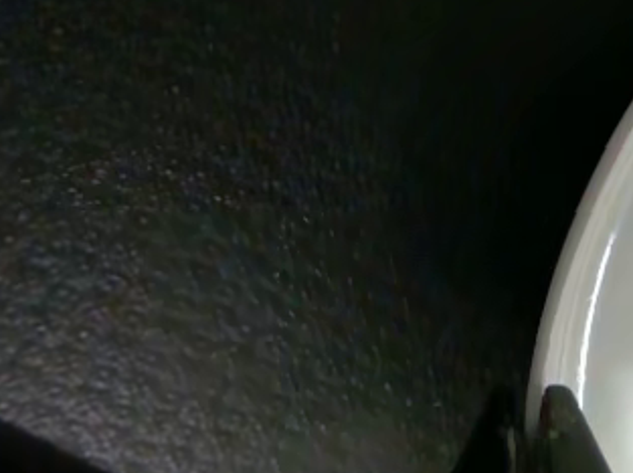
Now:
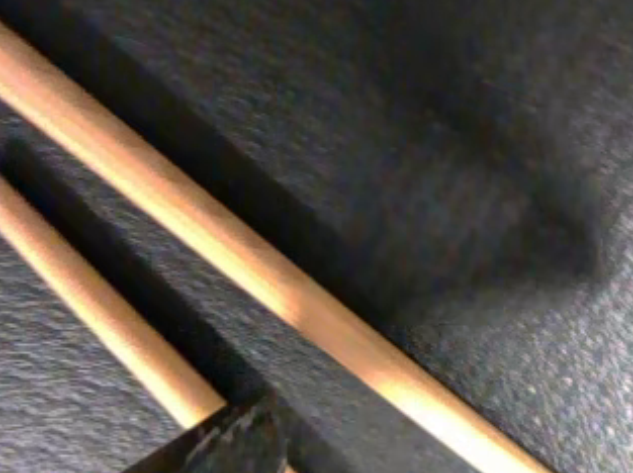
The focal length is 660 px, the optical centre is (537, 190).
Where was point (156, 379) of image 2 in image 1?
out of view
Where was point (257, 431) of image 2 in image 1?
on the gripper
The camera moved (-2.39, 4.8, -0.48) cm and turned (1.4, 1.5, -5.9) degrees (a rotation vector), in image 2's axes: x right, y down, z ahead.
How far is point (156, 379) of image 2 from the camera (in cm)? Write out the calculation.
Match in image 1: out of view, so can't triangulate
Depth ~ 10.3 cm
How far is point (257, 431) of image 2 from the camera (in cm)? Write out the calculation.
Match in image 1: it moves with the camera, so can't triangulate
Depth ~ 8.7 cm
